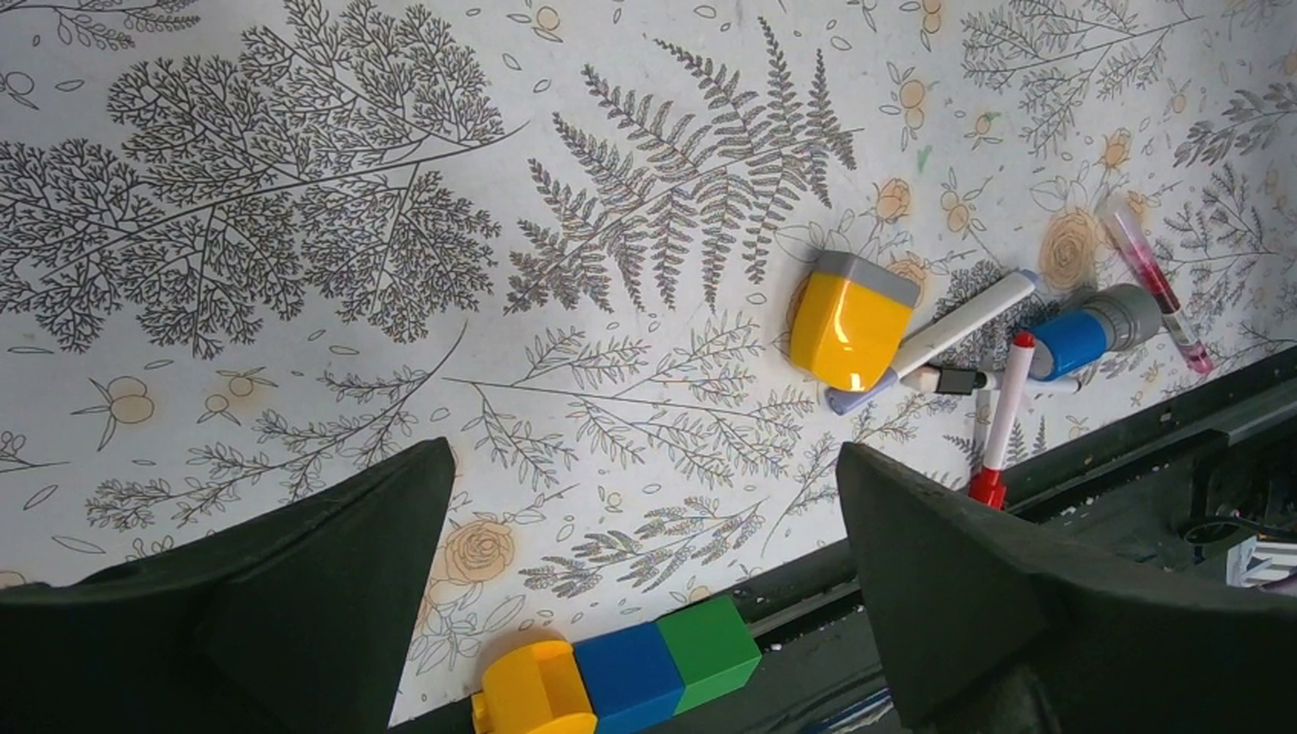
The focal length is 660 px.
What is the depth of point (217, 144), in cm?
19.5
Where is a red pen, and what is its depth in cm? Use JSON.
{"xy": [993, 459], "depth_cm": 33.0}
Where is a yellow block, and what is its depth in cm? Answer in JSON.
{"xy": [533, 702], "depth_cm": 24.4}
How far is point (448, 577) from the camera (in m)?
0.252
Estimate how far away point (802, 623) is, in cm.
32.8
